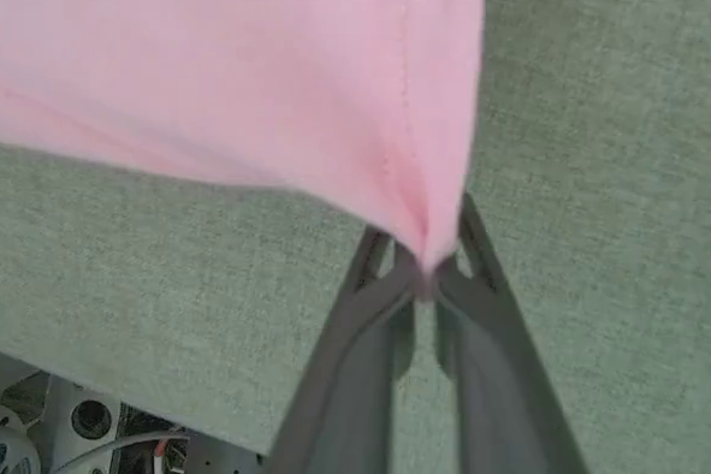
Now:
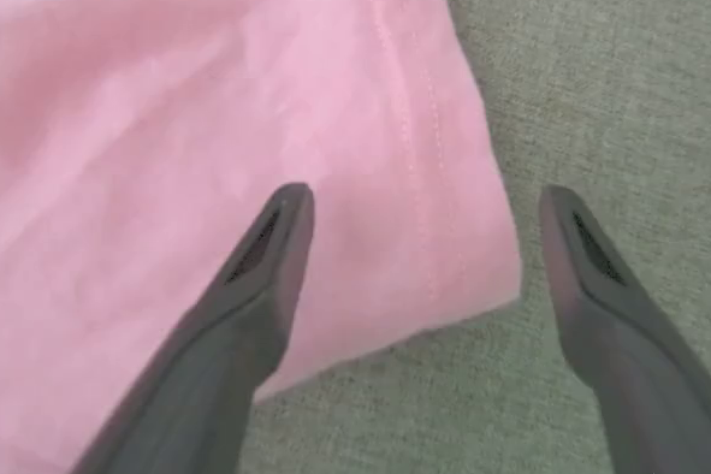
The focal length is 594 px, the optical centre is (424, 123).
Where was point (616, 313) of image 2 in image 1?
on the gripper
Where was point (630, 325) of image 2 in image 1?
on the gripper
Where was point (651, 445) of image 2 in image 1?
on the gripper
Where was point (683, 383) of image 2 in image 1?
on the gripper
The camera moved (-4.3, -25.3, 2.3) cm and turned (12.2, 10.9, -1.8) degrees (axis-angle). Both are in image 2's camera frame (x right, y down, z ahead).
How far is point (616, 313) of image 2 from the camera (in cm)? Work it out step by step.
In image 1: it moves with the camera, so can't triangulate
Estimated depth ~ 8.0 cm
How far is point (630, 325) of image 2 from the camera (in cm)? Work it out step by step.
In image 1: it moves with the camera, so can't triangulate
Estimated depth ~ 7.7 cm
